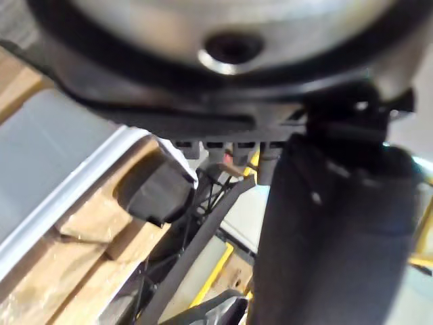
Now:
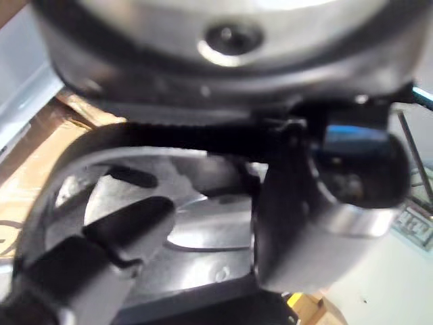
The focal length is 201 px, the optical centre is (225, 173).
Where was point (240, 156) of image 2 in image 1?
moved
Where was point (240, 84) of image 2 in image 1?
moved
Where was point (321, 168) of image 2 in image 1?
moved
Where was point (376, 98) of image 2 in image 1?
on the gripper
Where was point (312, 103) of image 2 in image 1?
on the gripper
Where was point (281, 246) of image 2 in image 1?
on the gripper
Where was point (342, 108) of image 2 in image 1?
on the gripper
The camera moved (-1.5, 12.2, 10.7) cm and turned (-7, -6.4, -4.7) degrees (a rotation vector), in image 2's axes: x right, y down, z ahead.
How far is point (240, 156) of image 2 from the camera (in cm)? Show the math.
In image 1: it moved, so can't triangulate
Estimated depth ≈ 8.3 cm
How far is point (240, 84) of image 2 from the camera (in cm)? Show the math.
In image 1: it moved, so can't triangulate
Estimated depth ≈ 4.5 cm
